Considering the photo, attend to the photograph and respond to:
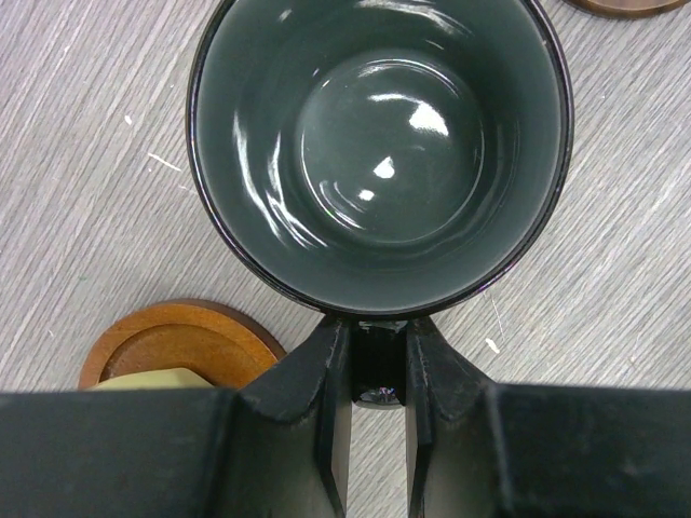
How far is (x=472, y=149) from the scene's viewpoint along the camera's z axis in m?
0.125

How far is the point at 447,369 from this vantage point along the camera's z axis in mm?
91

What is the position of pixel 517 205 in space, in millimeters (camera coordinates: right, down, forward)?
(42, -13, 109)

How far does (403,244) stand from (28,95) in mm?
202

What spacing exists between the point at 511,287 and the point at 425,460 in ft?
0.491

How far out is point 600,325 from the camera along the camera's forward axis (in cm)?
19.6

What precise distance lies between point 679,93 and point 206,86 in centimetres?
18.3

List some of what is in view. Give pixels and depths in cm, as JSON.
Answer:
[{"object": "grey mug", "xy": [379, 140], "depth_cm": 13.2}]

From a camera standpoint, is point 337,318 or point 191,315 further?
point 191,315

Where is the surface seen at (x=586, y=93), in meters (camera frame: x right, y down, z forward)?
(0.100, -0.069, 0.184)

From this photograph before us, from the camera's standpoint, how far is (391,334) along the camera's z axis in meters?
0.119

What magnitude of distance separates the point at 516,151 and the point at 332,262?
5.5 cm

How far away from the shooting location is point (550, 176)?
0.340 ft

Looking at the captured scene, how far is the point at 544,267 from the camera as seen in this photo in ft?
0.646

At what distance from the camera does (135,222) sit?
22.7 cm

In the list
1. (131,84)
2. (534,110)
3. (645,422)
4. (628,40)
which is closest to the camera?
(645,422)

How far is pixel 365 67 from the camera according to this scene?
12.7 cm
